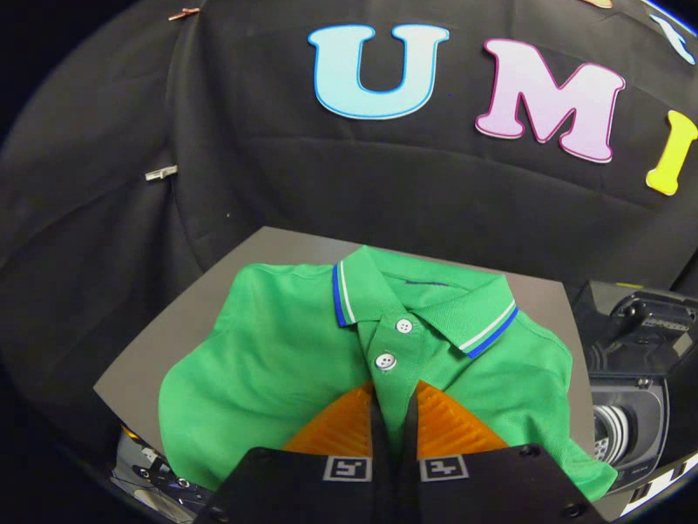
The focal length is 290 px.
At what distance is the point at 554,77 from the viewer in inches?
15.16

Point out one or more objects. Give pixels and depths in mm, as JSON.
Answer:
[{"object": "green polo shirt", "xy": [267, 384], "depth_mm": 148}, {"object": "grey bench", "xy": [181, 323], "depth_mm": 227}]

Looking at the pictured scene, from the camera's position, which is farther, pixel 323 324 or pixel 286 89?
pixel 286 89

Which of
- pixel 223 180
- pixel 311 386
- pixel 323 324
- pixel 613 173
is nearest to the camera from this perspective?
pixel 311 386

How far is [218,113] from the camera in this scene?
67.6cm

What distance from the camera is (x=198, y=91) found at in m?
0.629

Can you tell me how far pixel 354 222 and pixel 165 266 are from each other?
2.451ft

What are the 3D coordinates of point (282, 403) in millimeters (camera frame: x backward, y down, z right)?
(-136, 88, -40)

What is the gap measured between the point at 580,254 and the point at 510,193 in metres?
0.318

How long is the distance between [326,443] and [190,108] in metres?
0.991

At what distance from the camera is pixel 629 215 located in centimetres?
49.8

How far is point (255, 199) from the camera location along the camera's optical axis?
0.839m

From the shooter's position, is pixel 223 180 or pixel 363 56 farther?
pixel 223 180

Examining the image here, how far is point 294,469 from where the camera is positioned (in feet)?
0.192

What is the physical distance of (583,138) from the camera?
0.449 metres

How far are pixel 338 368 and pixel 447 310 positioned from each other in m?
0.080

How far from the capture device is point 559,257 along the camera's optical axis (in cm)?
65.4

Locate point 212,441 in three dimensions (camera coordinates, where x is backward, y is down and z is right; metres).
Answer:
(-0.105, 0.103, -0.076)
